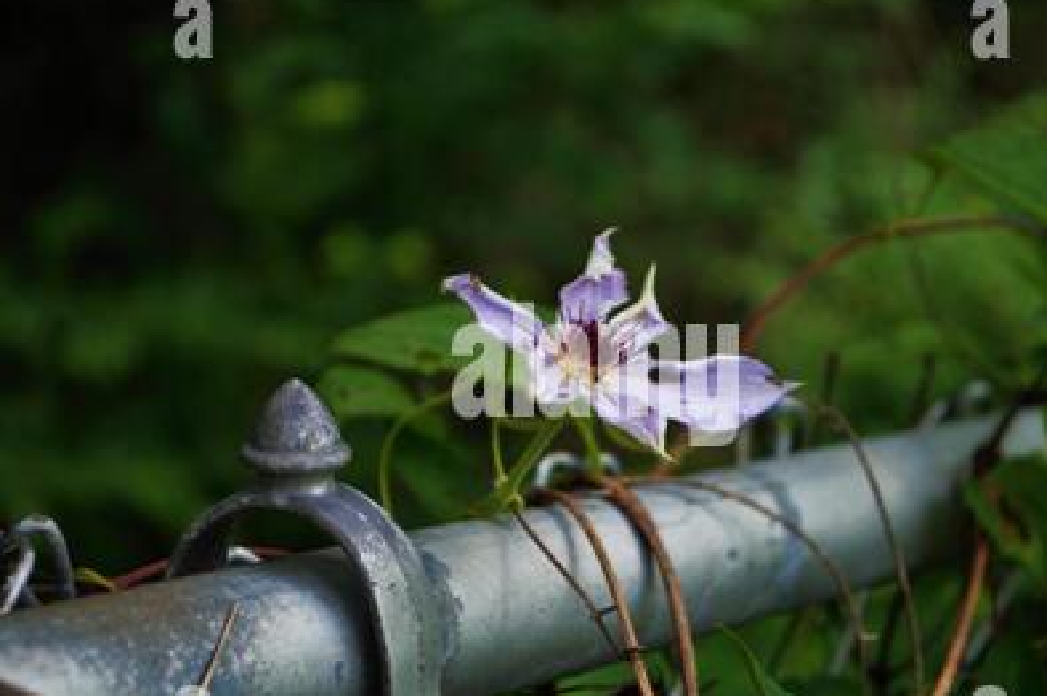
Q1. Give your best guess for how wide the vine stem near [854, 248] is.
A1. 0.5 cm

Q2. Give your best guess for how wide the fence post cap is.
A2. 2.2 cm

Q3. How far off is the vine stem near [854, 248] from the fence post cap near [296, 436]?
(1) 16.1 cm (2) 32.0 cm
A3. (2) 32.0 cm

